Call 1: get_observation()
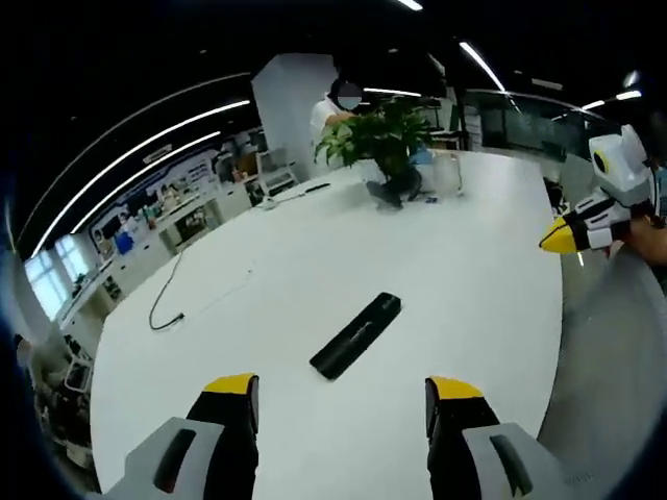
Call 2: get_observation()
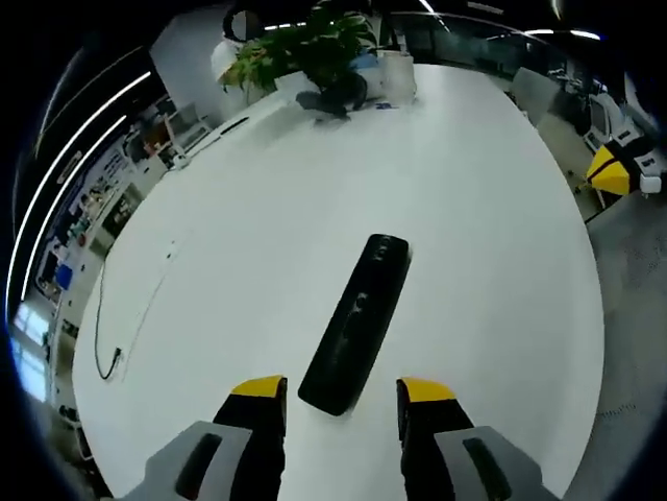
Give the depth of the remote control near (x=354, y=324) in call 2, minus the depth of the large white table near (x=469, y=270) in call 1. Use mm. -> -171 mm
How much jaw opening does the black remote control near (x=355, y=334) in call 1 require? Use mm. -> 39 mm
